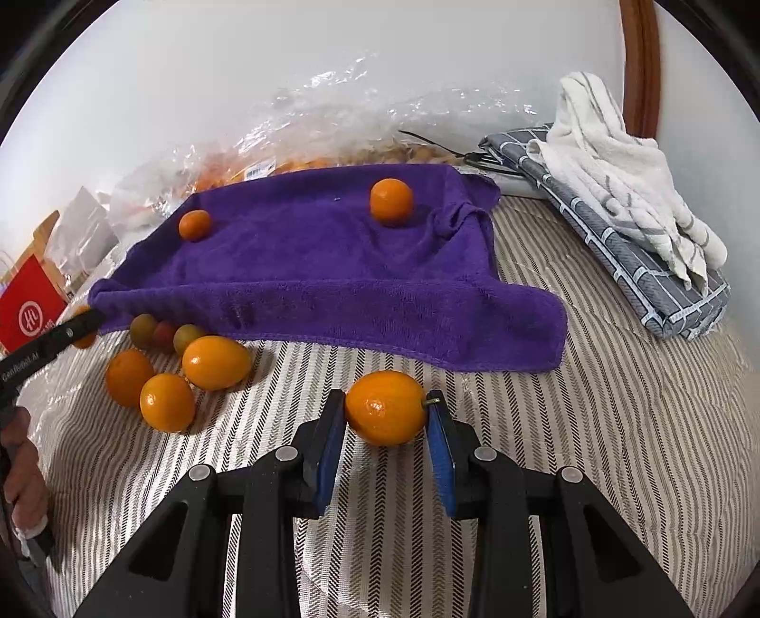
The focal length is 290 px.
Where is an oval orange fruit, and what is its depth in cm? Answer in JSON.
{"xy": [384, 408], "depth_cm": 10.1}
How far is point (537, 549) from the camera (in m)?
0.084
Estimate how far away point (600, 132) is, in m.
0.177
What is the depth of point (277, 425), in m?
0.134
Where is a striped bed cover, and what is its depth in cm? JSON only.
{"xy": [593, 404], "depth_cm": 12.4}
